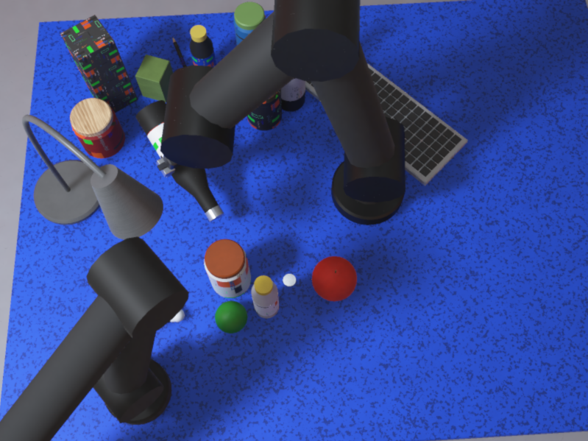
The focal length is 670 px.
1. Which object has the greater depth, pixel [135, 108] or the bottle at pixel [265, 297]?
Pixel [135, 108]
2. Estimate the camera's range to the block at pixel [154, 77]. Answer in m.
1.30 m
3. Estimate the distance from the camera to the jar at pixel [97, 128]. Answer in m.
1.22 m
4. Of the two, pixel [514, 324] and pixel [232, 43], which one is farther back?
Pixel [232, 43]
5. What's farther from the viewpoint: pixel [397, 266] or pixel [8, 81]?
Pixel [8, 81]
